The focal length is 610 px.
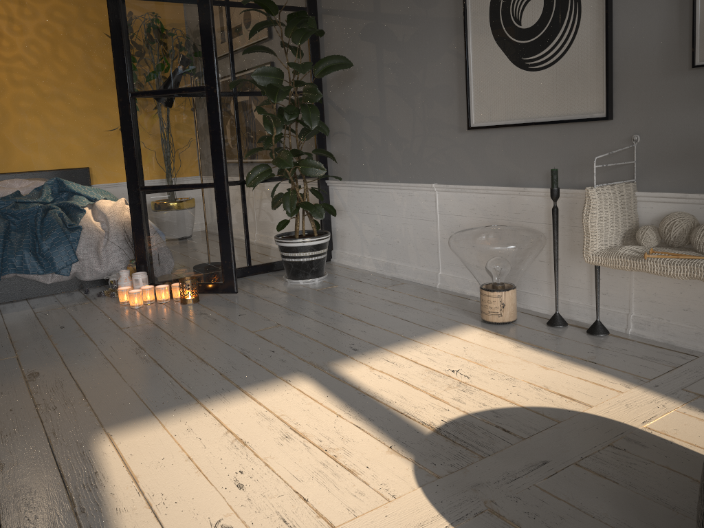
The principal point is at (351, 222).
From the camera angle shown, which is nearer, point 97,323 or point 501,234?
point 501,234

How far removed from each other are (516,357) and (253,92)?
254cm

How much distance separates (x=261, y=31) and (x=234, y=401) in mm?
2722

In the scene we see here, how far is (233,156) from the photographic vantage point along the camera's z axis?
4.01 meters

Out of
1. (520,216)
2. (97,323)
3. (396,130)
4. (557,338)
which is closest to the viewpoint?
(557,338)

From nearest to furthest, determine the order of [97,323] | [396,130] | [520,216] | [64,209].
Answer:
[520,216] < [97,323] < [396,130] < [64,209]

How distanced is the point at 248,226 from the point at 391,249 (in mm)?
988

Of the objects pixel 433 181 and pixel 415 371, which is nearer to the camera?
pixel 415 371

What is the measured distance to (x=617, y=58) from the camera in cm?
244

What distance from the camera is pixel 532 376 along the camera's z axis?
215cm

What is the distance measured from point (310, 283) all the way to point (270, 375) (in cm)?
149

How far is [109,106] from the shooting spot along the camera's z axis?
6056 mm

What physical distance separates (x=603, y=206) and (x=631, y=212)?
27 centimetres

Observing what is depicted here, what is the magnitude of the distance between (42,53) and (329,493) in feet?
18.2

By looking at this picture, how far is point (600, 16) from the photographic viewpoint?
2.46 meters

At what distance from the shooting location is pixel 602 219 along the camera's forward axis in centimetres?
229

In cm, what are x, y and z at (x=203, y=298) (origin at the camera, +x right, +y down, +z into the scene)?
(-87, 45, 358)

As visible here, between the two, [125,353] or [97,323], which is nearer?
[125,353]

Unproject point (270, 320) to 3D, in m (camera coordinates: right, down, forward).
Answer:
(-0.41, 0.49, 3.04)

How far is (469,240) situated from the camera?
8.64ft

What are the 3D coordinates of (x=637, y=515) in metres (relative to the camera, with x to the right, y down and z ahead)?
(0.64, 0.65, 1.35)

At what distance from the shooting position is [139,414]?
2.04 meters

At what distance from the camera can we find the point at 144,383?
91.2 inches
